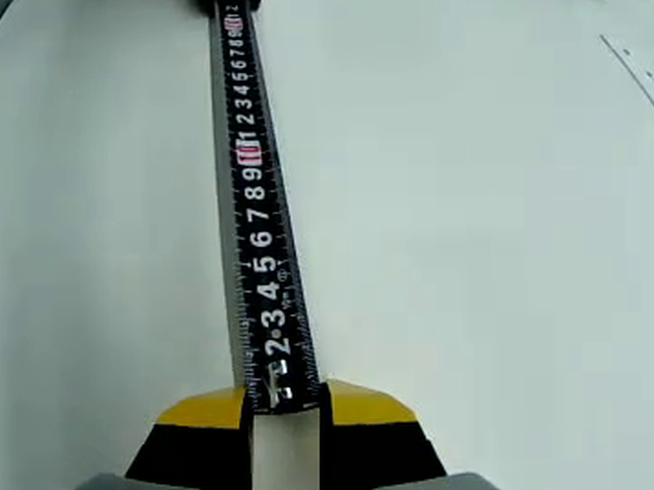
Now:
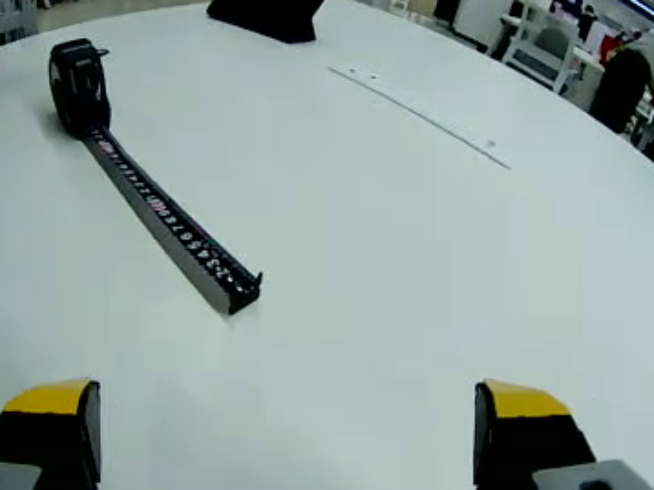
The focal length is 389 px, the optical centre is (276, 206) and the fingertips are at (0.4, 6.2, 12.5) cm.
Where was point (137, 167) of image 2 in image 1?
[258, 66]
